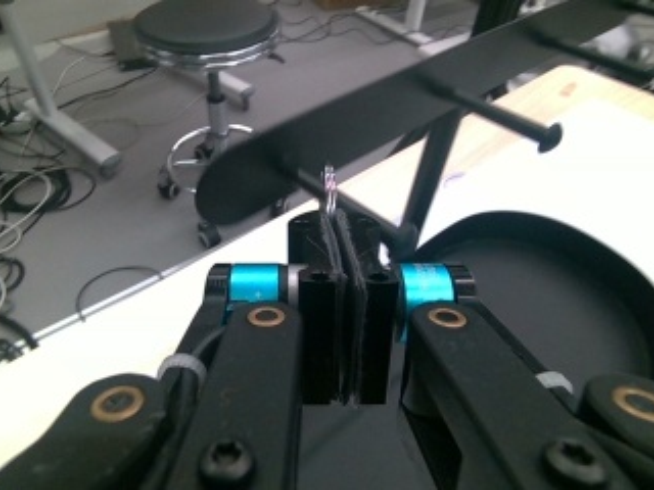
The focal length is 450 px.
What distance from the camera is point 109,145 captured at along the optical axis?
56.52 inches

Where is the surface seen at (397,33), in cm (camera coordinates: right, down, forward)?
(34.0, -103.4, 219.5)

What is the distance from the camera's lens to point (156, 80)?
174.2 cm

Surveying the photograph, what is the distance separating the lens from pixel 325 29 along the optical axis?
2.21 meters

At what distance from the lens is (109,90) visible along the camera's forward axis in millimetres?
1662

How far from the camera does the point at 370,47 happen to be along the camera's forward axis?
6.903 feet

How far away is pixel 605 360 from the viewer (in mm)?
299

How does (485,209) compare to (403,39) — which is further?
(403,39)

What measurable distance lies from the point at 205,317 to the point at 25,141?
1.68m

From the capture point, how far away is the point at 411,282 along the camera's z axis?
3.53 inches

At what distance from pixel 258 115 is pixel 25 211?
0.85m

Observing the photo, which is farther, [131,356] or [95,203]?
[95,203]

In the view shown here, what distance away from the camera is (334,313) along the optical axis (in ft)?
0.28

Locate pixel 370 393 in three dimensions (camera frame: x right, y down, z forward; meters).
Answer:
(0.008, 0.029, 0.088)

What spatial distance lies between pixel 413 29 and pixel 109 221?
1.73 m

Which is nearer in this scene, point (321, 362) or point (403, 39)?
point (321, 362)

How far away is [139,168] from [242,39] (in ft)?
2.18

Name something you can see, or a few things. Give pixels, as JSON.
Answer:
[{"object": "black stand", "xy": [428, 96]}]
